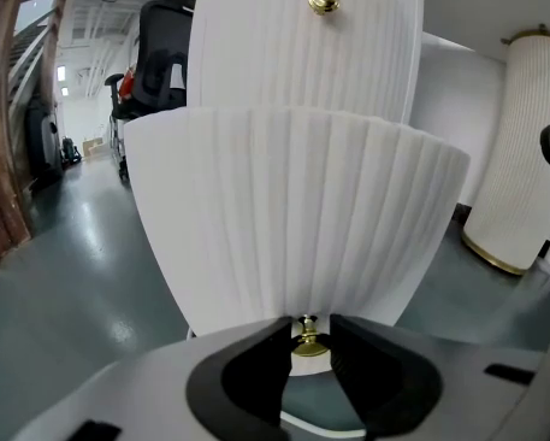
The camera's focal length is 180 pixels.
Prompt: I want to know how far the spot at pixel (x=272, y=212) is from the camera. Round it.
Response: 3 inches

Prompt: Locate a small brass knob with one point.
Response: (x=309, y=340)

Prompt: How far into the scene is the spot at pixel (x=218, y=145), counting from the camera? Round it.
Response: 3 inches

